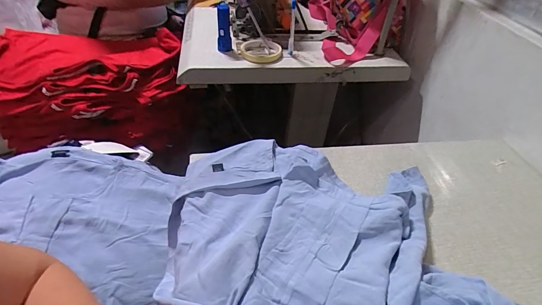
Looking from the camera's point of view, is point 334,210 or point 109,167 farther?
point 109,167

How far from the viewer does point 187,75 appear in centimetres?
66.0

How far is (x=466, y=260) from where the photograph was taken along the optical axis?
373 mm

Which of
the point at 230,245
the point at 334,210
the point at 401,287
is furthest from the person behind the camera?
the point at 334,210

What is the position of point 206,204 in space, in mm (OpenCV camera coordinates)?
(-82, 66, 398)

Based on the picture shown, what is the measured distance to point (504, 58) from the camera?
53.8cm

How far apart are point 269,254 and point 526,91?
0.49 m

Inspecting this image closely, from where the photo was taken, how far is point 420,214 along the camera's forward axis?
0.39 metres

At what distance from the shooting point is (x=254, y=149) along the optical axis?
0.47 m

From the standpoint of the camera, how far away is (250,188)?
0.42 m

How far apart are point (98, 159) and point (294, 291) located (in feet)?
1.62

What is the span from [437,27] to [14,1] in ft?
4.61

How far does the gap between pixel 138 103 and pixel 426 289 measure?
75.3cm

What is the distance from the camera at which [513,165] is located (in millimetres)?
504

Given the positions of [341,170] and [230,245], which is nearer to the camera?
[230,245]

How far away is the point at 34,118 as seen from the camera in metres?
0.76

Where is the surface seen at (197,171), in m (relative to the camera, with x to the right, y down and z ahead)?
(-0.101, 0.026, 0.430)

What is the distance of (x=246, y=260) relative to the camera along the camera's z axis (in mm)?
327

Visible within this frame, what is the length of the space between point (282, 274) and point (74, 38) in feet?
2.94

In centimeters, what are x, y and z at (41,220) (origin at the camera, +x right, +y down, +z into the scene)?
(-35.0, 10.4, 47.7)

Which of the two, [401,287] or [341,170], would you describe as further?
[341,170]

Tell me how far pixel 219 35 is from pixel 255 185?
0.41 meters

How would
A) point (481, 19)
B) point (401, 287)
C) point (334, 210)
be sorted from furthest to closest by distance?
point (481, 19), point (334, 210), point (401, 287)
